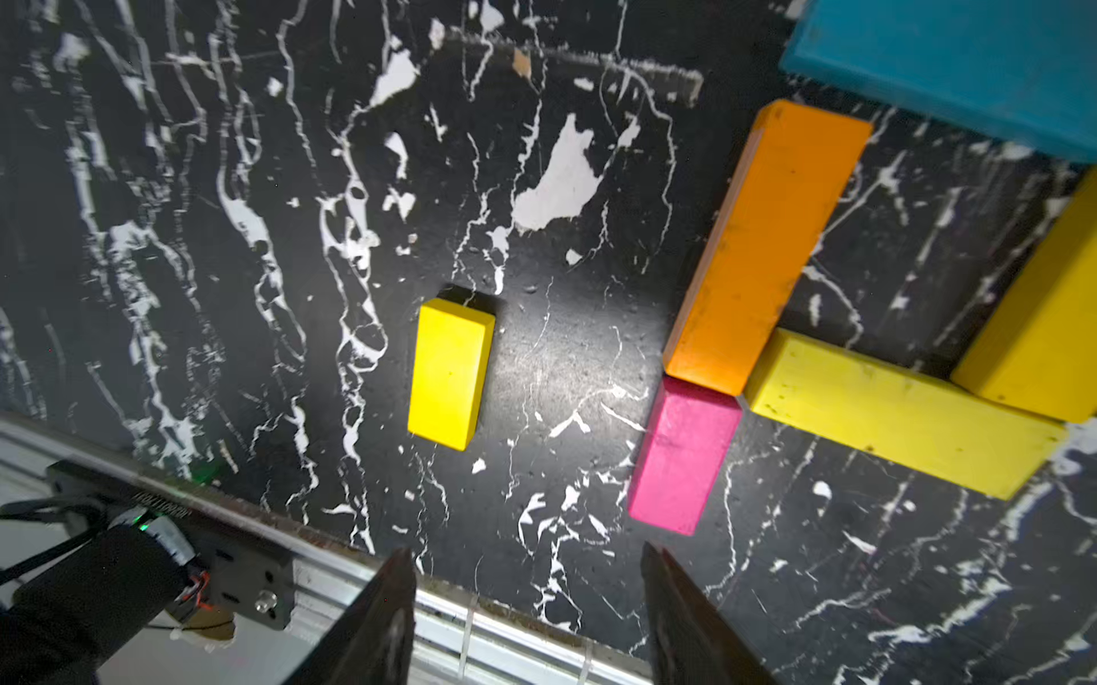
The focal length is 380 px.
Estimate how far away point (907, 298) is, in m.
0.134
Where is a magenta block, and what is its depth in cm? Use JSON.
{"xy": [695, 415], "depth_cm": 14.9}
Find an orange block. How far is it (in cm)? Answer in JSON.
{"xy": [805, 144], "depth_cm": 11.6}
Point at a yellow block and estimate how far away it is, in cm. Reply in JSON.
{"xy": [900, 415], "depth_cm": 13.3}
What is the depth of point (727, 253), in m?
0.130
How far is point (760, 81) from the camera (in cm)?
12.5
